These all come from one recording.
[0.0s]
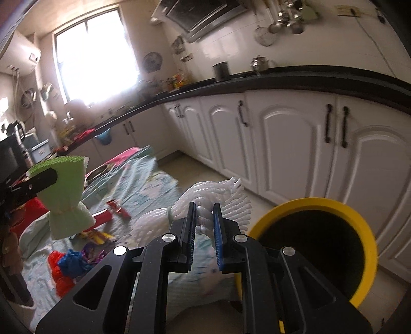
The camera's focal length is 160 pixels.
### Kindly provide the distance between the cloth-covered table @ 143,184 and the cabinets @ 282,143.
roughly 52.9 cm

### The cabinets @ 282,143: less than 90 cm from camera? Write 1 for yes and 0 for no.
1

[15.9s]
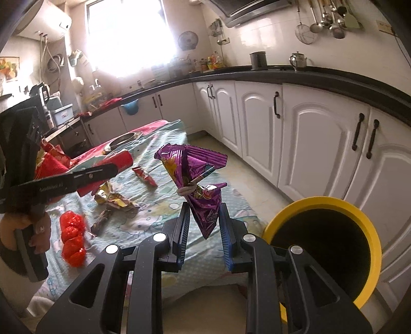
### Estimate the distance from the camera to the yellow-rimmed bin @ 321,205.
roughly 26.5 cm

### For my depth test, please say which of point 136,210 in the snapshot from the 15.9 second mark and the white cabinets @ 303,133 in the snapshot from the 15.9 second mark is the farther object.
the white cabinets @ 303,133 in the snapshot from the 15.9 second mark

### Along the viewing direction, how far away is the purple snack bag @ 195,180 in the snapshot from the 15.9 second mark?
roughly 11.4 cm

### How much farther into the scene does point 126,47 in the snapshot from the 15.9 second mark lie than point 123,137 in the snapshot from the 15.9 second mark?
roughly 77.1 cm

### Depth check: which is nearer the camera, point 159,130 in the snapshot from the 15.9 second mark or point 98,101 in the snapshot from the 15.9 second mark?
point 159,130 in the snapshot from the 15.9 second mark

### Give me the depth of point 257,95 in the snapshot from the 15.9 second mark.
roughly 72.8 cm

